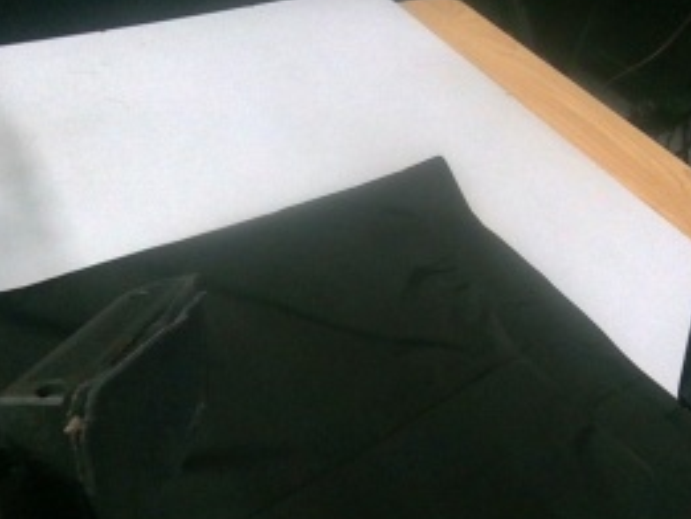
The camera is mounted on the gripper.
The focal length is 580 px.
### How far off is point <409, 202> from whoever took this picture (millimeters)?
336 mm

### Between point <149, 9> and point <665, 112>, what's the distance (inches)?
59.5 in

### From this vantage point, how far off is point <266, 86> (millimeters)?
426 mm

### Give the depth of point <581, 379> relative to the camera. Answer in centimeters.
26.3 cm

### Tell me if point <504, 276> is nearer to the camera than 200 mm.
no

